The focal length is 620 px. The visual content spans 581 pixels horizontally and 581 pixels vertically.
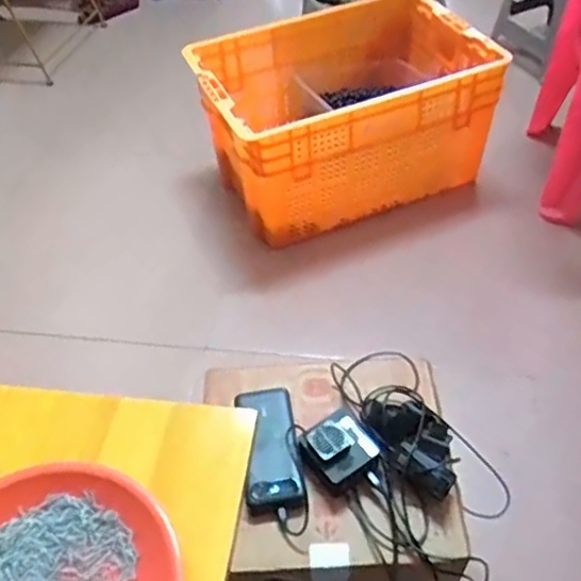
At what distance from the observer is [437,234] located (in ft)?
4.662

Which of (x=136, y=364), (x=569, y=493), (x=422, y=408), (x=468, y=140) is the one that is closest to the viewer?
(x=422, y=408)

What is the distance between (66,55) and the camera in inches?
85.78

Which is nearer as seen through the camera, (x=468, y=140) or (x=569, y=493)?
(x=569, y=493)

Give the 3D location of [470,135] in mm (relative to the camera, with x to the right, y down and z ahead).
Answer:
(394, -338, 1363)

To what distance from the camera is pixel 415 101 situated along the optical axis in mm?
1219

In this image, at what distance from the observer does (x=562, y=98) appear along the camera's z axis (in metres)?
1.482

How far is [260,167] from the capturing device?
1191 mm

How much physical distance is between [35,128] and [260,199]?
1.313 m

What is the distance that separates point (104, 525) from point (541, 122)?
5.008 feet

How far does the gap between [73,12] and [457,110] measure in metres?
1.530

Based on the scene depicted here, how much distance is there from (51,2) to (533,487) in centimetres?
214.2

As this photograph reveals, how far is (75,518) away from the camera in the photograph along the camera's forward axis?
18.29 inches

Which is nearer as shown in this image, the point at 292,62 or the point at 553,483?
the point at 553,483

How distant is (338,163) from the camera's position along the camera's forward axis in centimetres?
125.4

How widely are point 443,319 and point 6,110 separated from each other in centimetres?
164.8

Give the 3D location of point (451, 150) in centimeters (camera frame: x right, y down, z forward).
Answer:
(35.5, -30.8, 137.6)

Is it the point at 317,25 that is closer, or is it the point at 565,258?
the point at 565,258

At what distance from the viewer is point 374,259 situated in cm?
143.9

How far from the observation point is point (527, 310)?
4.431 ft

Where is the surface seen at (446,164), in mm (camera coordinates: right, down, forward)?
(348, -281, 1394)

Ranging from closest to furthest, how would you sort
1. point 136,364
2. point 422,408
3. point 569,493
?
point 422,408 < point 569,493 < point 136,364

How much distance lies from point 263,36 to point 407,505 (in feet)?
3.602
